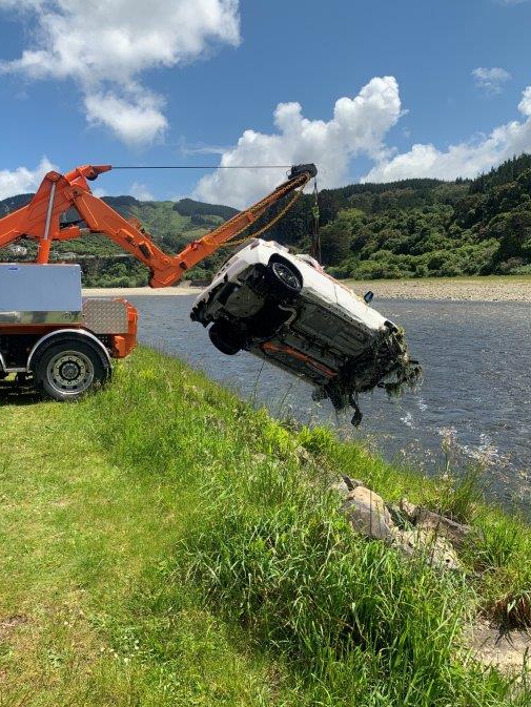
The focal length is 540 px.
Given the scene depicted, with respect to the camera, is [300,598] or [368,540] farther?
[368,540]

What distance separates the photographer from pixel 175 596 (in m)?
3.67

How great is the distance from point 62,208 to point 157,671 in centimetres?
838

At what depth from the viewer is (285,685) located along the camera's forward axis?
3.10m

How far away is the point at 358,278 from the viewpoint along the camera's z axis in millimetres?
75748

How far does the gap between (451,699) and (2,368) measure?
7449 mm

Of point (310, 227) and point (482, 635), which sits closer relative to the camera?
point (482, 635)

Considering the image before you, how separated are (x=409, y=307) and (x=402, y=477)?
3783cm

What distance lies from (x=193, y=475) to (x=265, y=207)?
289 inches

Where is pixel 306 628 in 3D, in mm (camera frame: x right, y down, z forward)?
(259, 1745, 3400)

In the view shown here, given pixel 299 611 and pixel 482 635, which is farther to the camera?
pixel 482 635

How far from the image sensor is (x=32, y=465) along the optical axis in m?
5.82

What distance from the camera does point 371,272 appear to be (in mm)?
74930

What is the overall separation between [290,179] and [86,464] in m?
7.44

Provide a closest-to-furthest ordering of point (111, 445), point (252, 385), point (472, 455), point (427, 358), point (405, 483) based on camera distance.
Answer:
point (111, 445) → point (405, 483) → point (472, 455) → point (252, 385) → point (427, 358)

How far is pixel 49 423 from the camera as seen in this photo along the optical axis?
7256mm

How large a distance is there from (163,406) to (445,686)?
5.39 meters

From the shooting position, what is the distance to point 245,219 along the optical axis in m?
11.6

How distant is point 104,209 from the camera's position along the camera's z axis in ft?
32.5

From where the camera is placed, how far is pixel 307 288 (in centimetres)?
801

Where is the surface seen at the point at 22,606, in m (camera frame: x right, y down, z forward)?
(-1.61, 1.68, 3.53)

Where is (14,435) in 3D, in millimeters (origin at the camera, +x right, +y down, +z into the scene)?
(-3149, 1027, 6721)

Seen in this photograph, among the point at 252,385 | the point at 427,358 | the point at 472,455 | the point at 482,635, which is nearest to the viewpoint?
the point at 482,635
